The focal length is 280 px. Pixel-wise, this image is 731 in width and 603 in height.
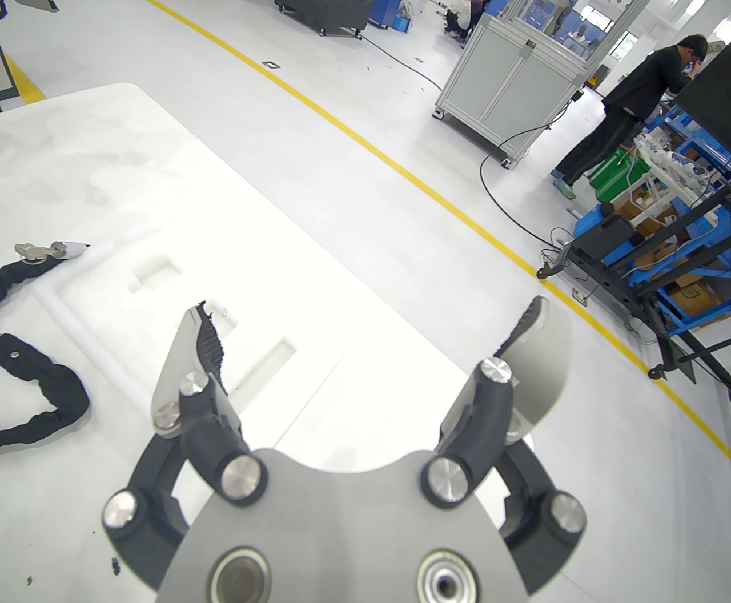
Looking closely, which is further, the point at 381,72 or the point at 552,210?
the point at 381,72

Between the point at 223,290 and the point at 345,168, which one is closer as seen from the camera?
the point at 223,290

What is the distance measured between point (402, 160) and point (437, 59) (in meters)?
3.408

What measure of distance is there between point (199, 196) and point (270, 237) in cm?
13.2

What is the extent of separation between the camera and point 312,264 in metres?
0.428

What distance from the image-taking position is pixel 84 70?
1387 millimetres

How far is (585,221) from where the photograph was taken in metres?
2.289

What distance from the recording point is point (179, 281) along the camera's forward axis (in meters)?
0.320

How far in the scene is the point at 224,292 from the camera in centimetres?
33.2

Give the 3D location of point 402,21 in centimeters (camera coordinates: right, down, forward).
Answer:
(79.5, -447.6, 418.0)

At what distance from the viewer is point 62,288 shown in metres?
0.270

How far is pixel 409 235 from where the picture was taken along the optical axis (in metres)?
1.522

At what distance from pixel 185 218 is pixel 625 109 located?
3.626 meters

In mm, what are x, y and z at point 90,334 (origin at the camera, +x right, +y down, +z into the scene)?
(-264, 41, 261)

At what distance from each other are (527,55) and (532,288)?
6.261ft

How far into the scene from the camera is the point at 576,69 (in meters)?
1.871

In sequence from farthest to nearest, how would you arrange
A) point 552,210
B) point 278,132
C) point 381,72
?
point 381,72 > point 552,210 > point 278,132
